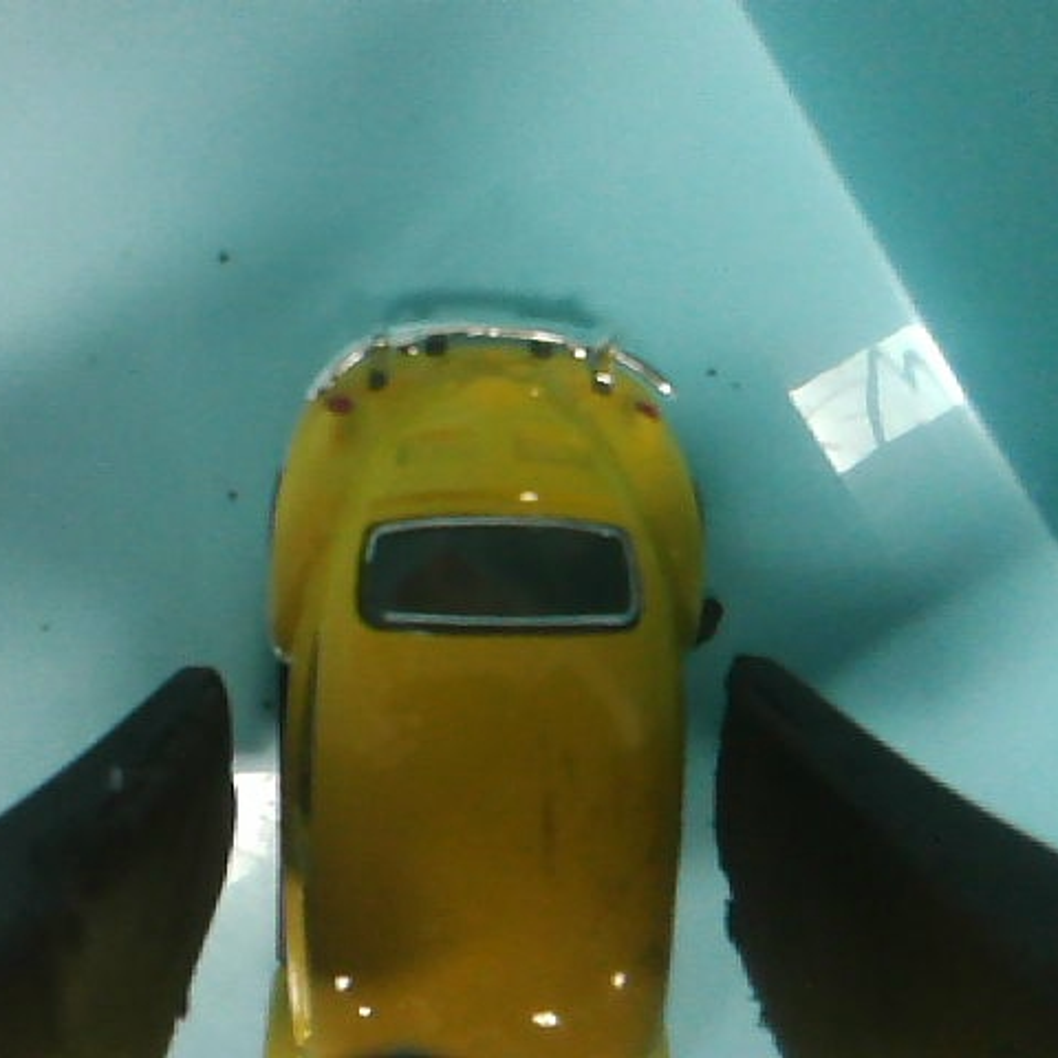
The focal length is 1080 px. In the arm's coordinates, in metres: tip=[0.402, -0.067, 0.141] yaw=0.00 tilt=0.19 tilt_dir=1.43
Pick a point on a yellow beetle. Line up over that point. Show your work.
Yellow beetle: at (486, 704)
Going straight down, the gripper lands at: (465, 794)
Offset right in the image ≈ 0.000 m
Offset up in the image ≈ 0.017 m
Image right, in the arm's axes = (cos(yaw), sin(yaw)) = (cos(0.00), sin(0.00)) = (1.000, 0.000)
Image up, in the arm's axes = (-sin(yaw), cos(yaw)) = (0.000, 1.000)
Move = offset right × image right + offset up × image up = 0.000 × (1.000, 0.000) + 0.017 × (0.000, 1.000) = (0.000, 0.017) m
Target = tip + move = (0.402, -0.067) + (0.000, 0.017) = (0.402, -0.050) m
Length of the move = √(0.000² + 0.017²) = 0.017 m
Lined up already (within 0.02 m)? 0.017 < 0.02, so yes
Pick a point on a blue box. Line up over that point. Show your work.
Blue box: at (27, 245)
Going straight down, the gripper lands at: (465, 794)
Offset right in the image ≈ -0.050 m
Offset up in the image ≈ 0.056 m
Image right, in the arm's axes = (cos(yaw), sin(yaw)) = (cos(0.00), sin(0.00)) = (1.000, 0.000)
Image up, in the arm's axes = (-sin(yaw), cos(yaw)) = (0.000, 1.000)
Move = offset right × image right + offset up × image up = -0.050 × (1.000, 0.000) + 0.056 × (0.000, 1.000) = (-0.050, 0.056) m
Target = tip + move = (0.402, -0.067) + (-0.050, 0.056) = (0.352, -0.011) m
Length of the move = √((-0.050)² + 0.056²) = 0.075 m
Lined up already (within 0.02 m)? 0.075 ≥ 0.02, so no
